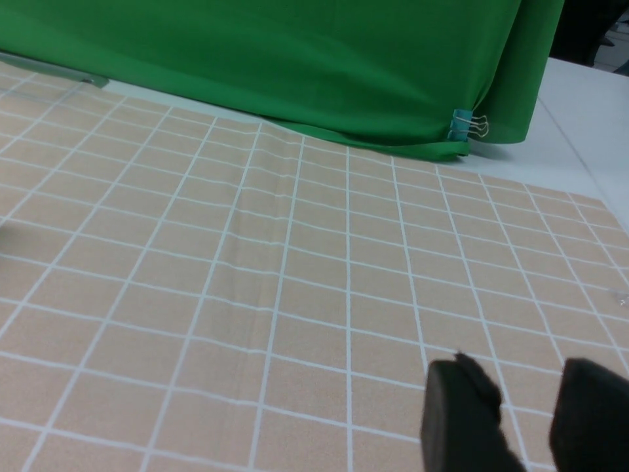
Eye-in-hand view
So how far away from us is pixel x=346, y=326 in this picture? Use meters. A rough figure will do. Roughly 0.35 m from the viewpoint.
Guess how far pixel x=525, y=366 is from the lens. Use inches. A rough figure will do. That's 14 in.
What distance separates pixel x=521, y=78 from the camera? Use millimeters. I'd estimate 577 mm.
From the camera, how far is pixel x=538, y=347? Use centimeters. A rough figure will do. It's roughly 37 cm from the lens.
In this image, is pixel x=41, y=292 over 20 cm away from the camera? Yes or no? Yes
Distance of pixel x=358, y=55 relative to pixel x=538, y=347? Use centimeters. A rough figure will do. About 31 cm, straight-line.
